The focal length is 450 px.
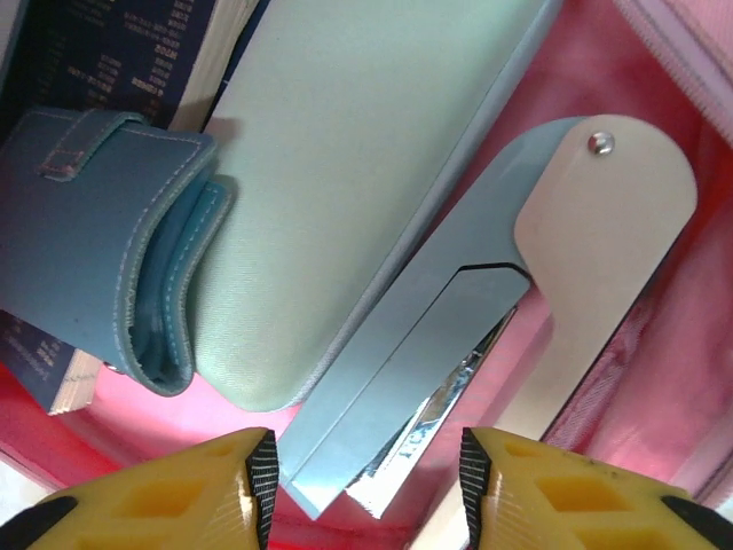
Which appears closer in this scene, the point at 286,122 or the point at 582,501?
the point at 582,501

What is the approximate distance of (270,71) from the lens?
0.132m

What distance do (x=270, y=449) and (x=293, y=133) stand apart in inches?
3.37

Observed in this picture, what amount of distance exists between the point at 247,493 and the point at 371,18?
11.8 cm

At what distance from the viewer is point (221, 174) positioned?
136mm

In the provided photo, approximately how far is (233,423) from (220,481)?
0.362ft

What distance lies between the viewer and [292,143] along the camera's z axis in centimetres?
13.0

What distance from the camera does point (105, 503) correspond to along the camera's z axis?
6.3 centimetres

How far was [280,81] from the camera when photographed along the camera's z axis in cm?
13.0

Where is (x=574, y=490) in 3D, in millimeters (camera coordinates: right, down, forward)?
(33, 34, 71)

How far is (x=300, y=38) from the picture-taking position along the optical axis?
128mm

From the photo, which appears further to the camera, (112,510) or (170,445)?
(170,445)

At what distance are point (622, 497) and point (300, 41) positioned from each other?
13.1cm

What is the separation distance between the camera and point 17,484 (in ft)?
0.877

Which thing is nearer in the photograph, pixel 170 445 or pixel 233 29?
pixel 233 29

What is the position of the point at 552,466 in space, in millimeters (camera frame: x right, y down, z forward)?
(30, 30, 72)

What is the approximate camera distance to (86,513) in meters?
0.061
